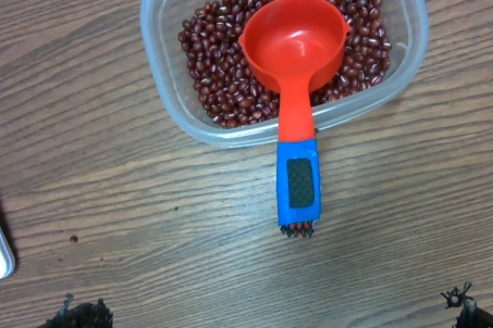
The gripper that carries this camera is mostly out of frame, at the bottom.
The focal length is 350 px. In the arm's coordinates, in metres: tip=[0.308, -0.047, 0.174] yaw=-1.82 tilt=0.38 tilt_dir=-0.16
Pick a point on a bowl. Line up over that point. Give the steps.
Bowl: at (171, 79)
Going straight down, the gripper lands at: (295, 227)
Gap right in the picture ≈ -0.072 m
Gap up in the picture ≈ 0.096 m
Picture right, in the arm's axes = (cos(yaw), sin(yaw)) = (cos(-1.82), sin(-1.82)) = (-0.247, -0.969)
Picture up, in the arm's axes = (-sin(yaw), cos(yaw)) = (0.969, -0.247)
Move = gap right * picture right + gap up * picture up = -0.072 * (-0.247, -0.969) + 0.096 * (0.969, -0.247) = (0.111, 0.046) m
New position = tip + move = (0.308, -0.047) + (0.111, 0.046) = (0.419, -0.001) m
Distance to move = sqrt(0.111^2 + 0.046^2) = 0.120 m
Lined up already (within 0.02 m)? 0.120 >= 0.02, so no
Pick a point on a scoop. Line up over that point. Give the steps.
Scoop: at (296, 28)
Going straight down, the gripper lands at: (295, 227)
Gap right in the picture ≈ 0.001 m
Gap up in the picture ≈ 0.139 m
Picture right, in the arm's axes = (cos(yaw), sin(yaw)) = (cos(-1.82), sin(-1.82)) = (-0.247, -0.969)
Picture up, in the arm's axes = (-sin(yaw), cos(yaw)) = (0.969, -0.247)
Move = gap right * picture right + gap up * picture up = 0.001 * (-0.247, -0.969) + 0.139 * (0.969, -0.247) = (0.134, -0.035) m
New position = tip + move = (0.308, -0.047) + (0.134, -0.035) = (0.442, -0.082) m
Distance to move = sqrt(0.134^2 + (-0.035)^2) = 0.138 m
Lined up already (within 0.02 m)? 0.138 >= 0.02, so no
